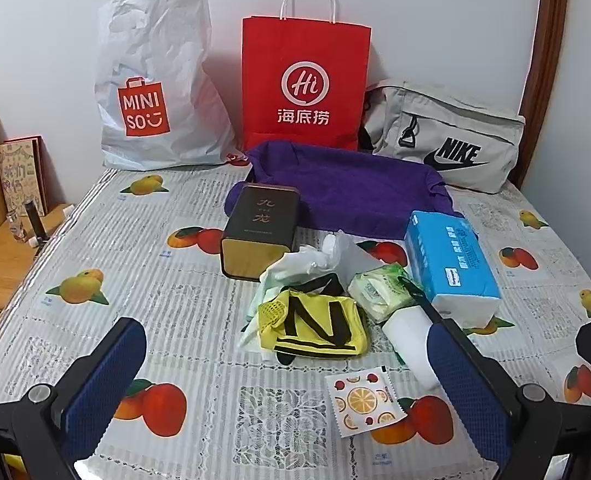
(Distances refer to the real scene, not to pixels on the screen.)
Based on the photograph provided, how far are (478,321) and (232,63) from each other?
648 millimetres

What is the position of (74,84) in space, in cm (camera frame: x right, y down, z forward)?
(-51.9, -36.2, 60.4)

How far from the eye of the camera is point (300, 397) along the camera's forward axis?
285 millimetres

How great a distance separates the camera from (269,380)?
0.296 meters

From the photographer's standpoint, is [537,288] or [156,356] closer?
[156,356]

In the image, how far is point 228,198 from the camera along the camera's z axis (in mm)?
481

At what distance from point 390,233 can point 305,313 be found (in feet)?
0.674

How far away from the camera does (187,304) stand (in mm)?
360

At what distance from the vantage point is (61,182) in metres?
0.756

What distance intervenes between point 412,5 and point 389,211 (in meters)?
0.471

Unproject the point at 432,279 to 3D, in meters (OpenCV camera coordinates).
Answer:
(0.150, 0.044, 0.347)

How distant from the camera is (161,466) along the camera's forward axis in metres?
0.216

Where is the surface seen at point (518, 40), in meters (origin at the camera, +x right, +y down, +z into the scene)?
(0.571, -0.496, 0.600)

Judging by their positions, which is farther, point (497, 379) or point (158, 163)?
point (158, 163)

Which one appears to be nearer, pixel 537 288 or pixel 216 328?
pixel 216 328

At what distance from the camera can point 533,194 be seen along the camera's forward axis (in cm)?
75.1

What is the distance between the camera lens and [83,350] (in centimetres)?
28.8

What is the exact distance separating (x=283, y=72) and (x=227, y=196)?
0.254 meters

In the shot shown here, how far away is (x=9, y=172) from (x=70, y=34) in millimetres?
413

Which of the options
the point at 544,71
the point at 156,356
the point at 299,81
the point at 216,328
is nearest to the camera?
the point at 156,356

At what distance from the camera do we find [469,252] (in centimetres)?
37.3

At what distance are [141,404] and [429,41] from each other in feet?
2.699

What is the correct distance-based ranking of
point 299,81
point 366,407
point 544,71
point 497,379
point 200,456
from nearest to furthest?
point 497,379 < point 200,456 < point 366,407 < point 299,81 < point 544,71
